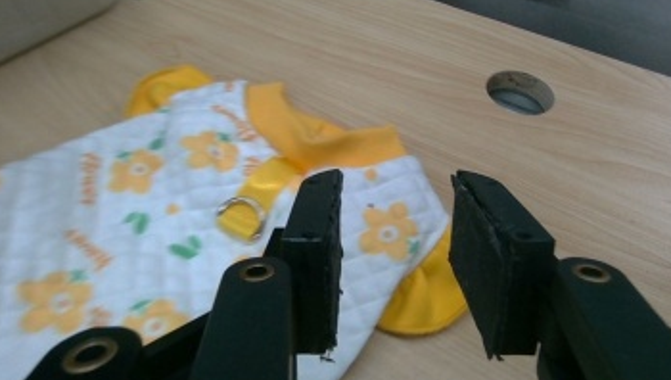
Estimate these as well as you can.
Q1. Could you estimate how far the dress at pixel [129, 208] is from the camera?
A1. Around 212 millimetres

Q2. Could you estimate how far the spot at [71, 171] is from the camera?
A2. Around 225 millimetres

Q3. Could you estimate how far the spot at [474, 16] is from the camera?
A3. Around 354 millimetres

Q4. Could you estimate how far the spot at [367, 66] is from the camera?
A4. Around 309 millimetres

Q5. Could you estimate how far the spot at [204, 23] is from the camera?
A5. Around 342 millimetres

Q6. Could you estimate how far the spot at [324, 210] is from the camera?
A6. Around 84 millimetres

